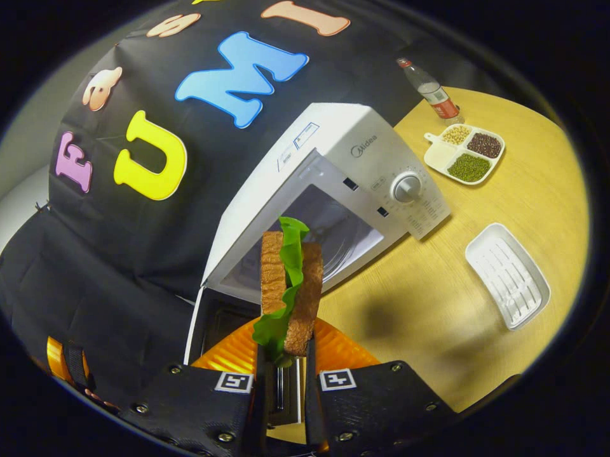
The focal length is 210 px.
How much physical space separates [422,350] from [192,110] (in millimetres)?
814

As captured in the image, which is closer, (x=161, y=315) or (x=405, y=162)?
(x=405, y=162)

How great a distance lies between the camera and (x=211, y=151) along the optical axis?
524 mm

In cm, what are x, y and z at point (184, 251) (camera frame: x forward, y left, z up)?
(70.1, 47.6, -10.2)

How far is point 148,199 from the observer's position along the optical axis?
0.562 meters

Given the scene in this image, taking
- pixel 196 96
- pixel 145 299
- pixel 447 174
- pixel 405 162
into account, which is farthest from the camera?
pixel 145 299

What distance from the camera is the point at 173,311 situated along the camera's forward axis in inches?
26.09

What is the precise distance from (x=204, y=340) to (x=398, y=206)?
354 millimetres

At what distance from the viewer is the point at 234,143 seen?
52.6 centimetres

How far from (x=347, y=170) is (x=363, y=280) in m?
0.267

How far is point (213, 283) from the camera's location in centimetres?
34.9

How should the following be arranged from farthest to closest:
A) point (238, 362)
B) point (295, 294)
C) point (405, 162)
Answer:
point (405, 162) > point (295, 294) > point (238, 362)

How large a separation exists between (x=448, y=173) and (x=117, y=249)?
1.135 metres

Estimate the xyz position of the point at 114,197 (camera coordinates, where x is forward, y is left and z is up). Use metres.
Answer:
(0.510, 0.730, 0.144)

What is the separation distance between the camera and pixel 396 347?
248 mm

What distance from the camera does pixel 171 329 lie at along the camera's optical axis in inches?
25.51

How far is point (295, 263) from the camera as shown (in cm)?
10.9

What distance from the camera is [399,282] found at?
31.6 cm

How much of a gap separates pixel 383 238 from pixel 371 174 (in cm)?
16.7

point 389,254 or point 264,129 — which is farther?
point 264,129

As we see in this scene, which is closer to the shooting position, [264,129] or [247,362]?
[247,362]

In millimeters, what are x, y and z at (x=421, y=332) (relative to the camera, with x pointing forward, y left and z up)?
(233, -185, -176)

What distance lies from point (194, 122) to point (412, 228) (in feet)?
2.054
